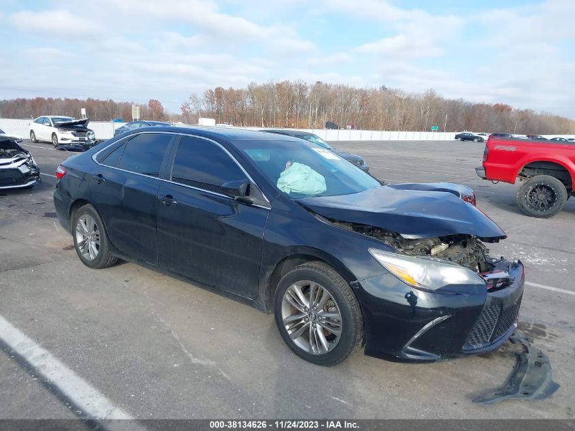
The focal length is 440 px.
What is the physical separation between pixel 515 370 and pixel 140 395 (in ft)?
8.69

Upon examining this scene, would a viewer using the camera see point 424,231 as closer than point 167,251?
Yes

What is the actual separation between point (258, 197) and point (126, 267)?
242 centimetres

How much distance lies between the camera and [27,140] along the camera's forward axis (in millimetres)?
26000

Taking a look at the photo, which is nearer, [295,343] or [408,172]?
[295,343]

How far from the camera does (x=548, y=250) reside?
688cm

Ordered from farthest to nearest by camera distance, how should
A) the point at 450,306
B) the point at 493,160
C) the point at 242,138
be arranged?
the point at 493,160 → the point at 242,138 → the point at 450,306

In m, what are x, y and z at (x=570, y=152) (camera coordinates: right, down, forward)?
(5.91, -1.31, 9.27)

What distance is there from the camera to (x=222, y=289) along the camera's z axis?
3.77m

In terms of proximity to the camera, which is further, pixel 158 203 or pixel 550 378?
pixel 158 203

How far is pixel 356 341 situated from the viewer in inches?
120

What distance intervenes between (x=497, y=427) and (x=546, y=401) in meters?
0.54

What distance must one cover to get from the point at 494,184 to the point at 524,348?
522 inches

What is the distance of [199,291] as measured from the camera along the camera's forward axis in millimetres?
4566

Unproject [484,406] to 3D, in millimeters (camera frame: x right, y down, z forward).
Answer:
(1267, 1228, 2852)

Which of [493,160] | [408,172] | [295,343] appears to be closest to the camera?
[295,343]

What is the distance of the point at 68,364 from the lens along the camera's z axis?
313cm

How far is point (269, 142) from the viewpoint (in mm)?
4254

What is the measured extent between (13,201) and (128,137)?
5.48 m

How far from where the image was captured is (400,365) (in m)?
3.35

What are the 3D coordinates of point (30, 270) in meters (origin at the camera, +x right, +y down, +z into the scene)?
(-2.88, 0.62, 4.99)

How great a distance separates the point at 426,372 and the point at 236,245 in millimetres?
1722

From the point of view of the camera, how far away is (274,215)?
3.41m
